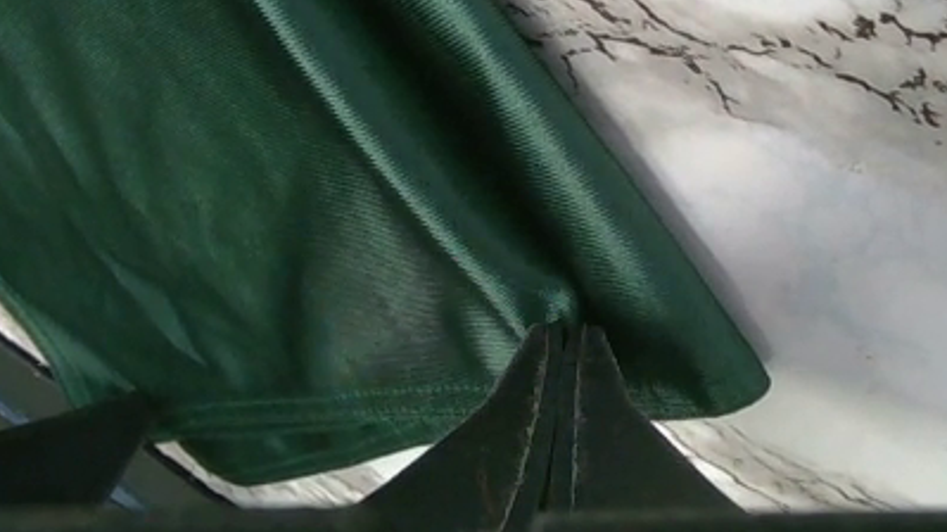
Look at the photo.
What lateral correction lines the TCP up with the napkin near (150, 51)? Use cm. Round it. Close to 8 cm left.
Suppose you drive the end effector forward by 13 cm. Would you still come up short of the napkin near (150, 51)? no
